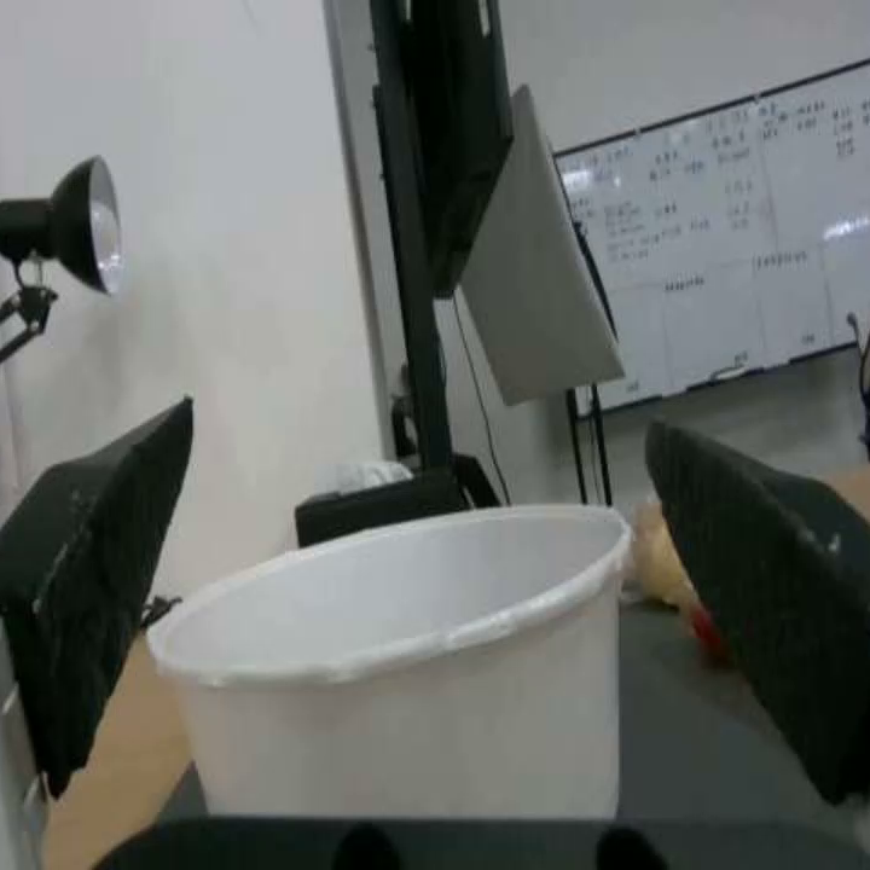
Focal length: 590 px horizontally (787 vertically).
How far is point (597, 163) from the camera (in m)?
2.712
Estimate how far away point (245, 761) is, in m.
0.215
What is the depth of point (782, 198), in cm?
267.1
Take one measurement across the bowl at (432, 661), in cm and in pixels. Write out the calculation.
Real size ≈ 19.2 cm
Edges: (156, 661), (618, 661)
Apparent size = 618 − 156 = 462 px
